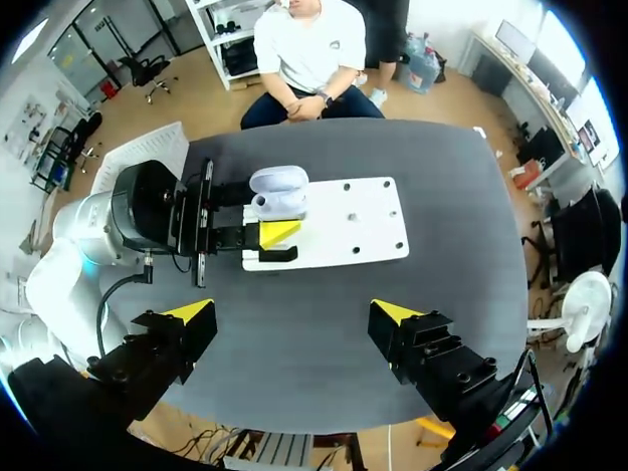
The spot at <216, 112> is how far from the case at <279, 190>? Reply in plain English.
approx 72.7 in

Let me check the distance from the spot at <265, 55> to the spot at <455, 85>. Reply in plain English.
~87.0 in

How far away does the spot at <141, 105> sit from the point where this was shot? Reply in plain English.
Somewhere near 66.1 in.

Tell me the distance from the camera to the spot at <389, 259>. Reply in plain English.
Somewhere near 14.1 in.

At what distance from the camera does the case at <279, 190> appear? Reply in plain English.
Estimated at 6.9 in.

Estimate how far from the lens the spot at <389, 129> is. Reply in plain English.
The depth is 17.4 in.

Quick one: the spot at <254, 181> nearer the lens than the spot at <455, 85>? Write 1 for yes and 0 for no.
1

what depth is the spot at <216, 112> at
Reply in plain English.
I'd say 58.4 in.

